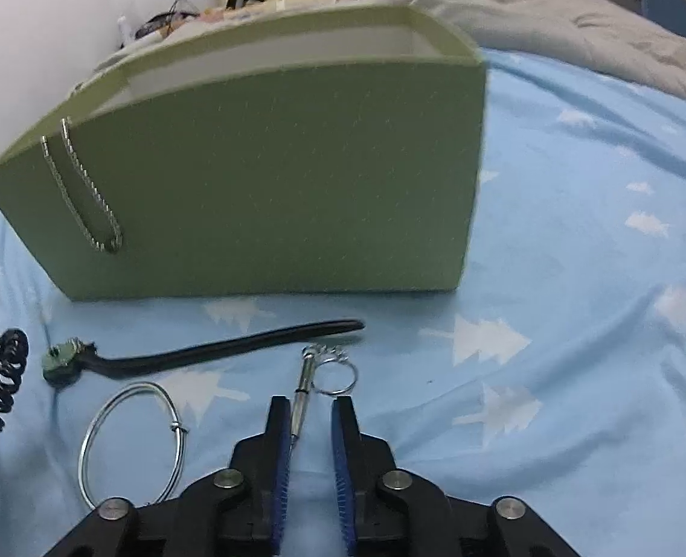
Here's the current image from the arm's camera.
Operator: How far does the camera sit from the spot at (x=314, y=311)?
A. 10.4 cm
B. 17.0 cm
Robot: B.
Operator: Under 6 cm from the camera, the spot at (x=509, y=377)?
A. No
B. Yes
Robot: A.
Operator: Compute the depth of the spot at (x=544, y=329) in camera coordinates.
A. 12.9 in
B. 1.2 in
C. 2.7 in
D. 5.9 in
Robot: D.
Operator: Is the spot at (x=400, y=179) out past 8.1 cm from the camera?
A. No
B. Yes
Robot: B.
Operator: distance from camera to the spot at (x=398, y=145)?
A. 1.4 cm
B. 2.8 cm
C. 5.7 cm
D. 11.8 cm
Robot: D.
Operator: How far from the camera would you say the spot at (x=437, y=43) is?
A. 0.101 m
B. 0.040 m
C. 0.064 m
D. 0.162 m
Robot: D.
